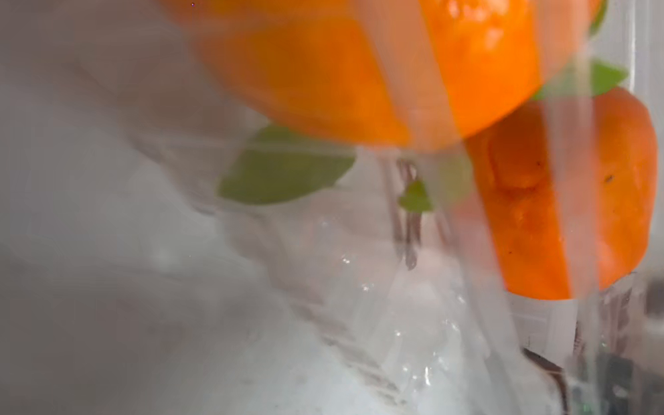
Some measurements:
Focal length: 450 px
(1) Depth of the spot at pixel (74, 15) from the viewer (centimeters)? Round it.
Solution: About 7 cm.
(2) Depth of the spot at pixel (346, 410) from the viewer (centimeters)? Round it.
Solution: About 12 cm.
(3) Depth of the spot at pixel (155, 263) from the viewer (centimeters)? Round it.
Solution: About 8 cm.
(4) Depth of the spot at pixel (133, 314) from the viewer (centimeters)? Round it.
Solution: About 8 cm.
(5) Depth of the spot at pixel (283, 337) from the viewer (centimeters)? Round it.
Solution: About 10 cm.
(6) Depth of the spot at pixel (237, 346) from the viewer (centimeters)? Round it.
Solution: About 9 cm.
